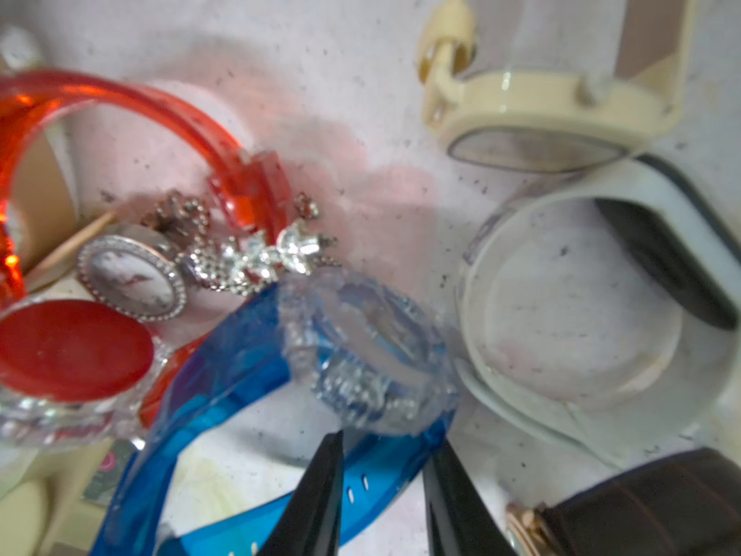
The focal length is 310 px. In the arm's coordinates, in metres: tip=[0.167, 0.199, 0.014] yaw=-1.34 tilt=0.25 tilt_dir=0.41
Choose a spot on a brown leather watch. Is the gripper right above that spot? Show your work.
Brown leather watch: pixel (684, 506)
Where the gripper would land: (381, 436)
Offset right in the picture ≈ 0.073 m
Offset up in the picture ≈ 0.003 m
Picture right, in the arm's axes = (cos(yaw), sin(yaw)) = (cos(-1.34), sin(-1.34)) = (0.229, -0.973)
Picture up, in the arm's axes = (-sin(yaw), cos(yaw)) = (0.973, 0.229)
Move = offset right * picture right + offset up * picture up = 0.073 * (0.229, -0.973) + 0.003 * (0.973, 0.229) = (0.020, -0.070) m
New position = tip + move = (0.167, 0.199) + (0.020, -0.070) = (0.187, 0.129) m
Distance to move = sqrt(0.020^2 + (-0.070)^2) = 0.073 m
Lined up (within 0.02 m)? 0.073 >= 0.02, so no
